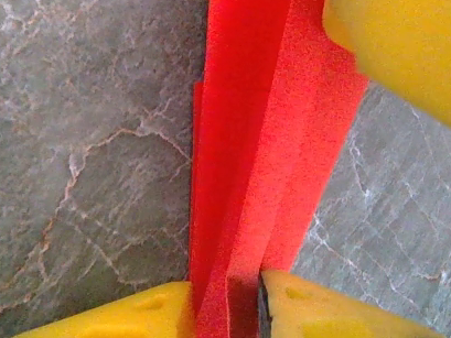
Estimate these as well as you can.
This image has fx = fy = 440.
Question: In the left-right direction, how far is the paper seen at (257,89) from the fingers (cm)?
Answer: right by 0.7 centimetres

Question: Gripper frame: the paper seen at (257,89)'s up/down offset from the tool axis (cm)?
Answer: up by 4.1 centimetres

